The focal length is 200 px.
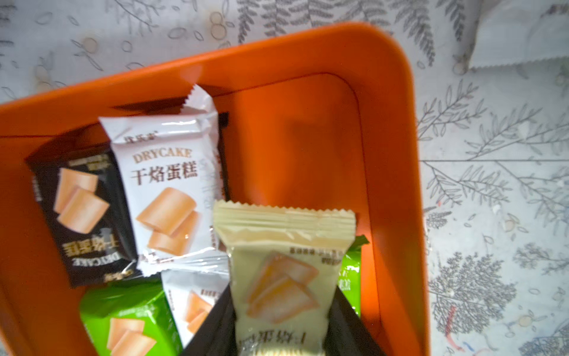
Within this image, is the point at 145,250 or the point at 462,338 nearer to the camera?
the point at 145,250

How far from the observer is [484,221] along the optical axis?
12.9 centimetres

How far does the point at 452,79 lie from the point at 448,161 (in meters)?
0.044

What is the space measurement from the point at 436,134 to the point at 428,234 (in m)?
0.061

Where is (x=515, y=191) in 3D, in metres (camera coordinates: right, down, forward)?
(0.146, 0.008, 0.124)

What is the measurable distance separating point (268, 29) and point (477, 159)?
0.144 meters

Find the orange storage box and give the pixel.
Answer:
(391, 154)

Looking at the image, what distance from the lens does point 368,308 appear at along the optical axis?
0.141 m

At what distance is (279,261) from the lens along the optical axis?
0.075 meters

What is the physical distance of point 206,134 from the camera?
97 mm

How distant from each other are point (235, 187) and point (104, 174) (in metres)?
0.066

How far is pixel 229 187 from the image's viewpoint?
0.420 feet

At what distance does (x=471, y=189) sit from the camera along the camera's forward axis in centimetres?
12.5

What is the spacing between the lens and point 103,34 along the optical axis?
11.7 cm

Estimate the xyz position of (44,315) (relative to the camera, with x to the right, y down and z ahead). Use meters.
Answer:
(-0.125, 0.068, 0.105)

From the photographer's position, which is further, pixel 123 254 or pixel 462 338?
pixel 462 338

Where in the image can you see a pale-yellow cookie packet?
[283, 261]

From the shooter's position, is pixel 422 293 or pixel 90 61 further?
pixel 90 61

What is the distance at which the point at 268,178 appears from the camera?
0.416ft
